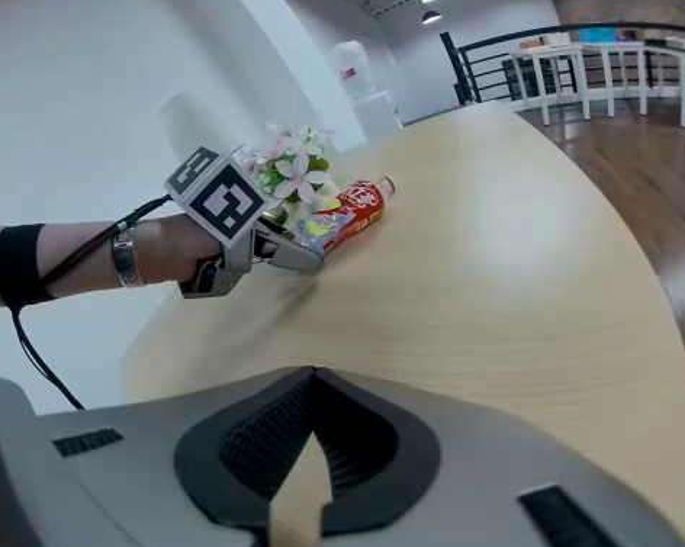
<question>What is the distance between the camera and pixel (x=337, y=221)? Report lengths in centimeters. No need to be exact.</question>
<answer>Around 30 cm.</answer>
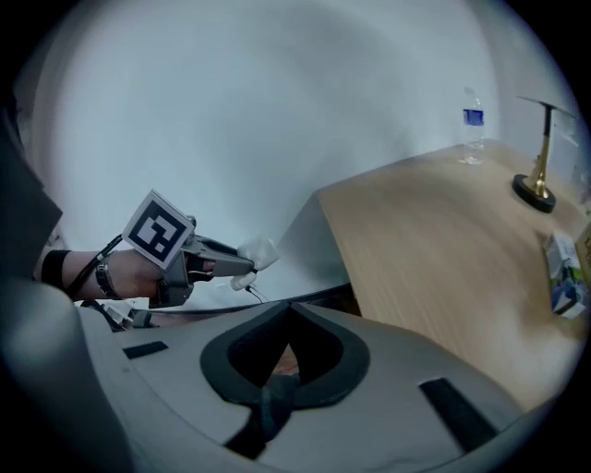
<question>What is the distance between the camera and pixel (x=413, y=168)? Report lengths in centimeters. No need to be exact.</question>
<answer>Around 31 cm.</answer>
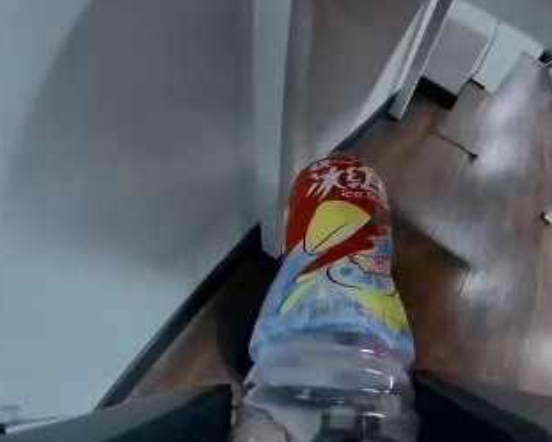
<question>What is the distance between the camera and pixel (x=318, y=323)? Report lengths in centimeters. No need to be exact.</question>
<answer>Around 7 cm.</answer>
